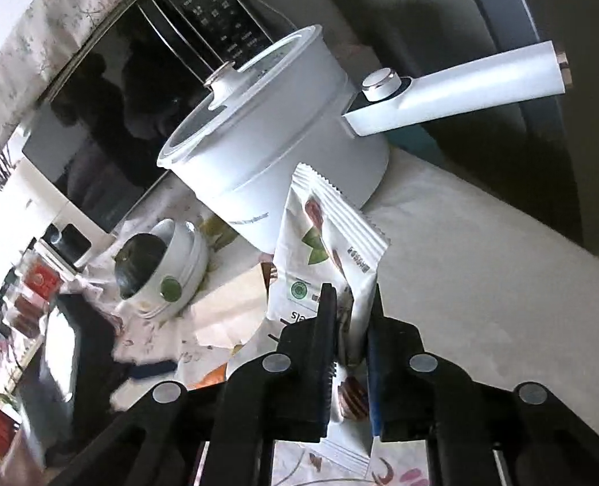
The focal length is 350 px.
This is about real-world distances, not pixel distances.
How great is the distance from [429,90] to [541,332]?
0.666ft

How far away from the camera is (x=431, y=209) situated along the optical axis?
1.022 feet

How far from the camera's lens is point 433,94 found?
25.0 centimetres

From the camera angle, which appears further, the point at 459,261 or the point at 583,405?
the point at 459,261

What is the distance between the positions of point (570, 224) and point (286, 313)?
0.43 m

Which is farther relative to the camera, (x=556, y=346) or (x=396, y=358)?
(x=556, y=346)

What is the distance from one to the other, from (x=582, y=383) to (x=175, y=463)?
0.20m

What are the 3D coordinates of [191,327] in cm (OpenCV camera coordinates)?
(-15.0, 11.7, 46.5)

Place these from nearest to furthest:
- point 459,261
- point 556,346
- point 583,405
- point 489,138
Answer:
point 583,405, point 556,346, point 459,261, point 489,138

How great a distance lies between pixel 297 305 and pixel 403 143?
1.938ft

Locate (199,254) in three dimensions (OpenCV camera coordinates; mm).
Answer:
(-147, 18, 504)

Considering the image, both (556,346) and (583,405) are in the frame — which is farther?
(556,346)

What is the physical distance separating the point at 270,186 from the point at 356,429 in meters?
0.24

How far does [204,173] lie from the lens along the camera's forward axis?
32.0 cm

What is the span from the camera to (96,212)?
56.6cm

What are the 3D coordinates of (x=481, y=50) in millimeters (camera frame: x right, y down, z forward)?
(191, -206, 302)

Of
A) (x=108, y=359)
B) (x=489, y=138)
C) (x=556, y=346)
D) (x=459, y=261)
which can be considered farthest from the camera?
(x=489, y=138)

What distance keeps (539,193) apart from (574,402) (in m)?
0.36

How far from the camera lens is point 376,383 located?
3.13 inches

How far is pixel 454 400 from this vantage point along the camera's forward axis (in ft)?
0.21

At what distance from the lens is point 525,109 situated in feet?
1.01

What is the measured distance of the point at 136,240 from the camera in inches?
19.86

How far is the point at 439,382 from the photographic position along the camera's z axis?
0.235 feet
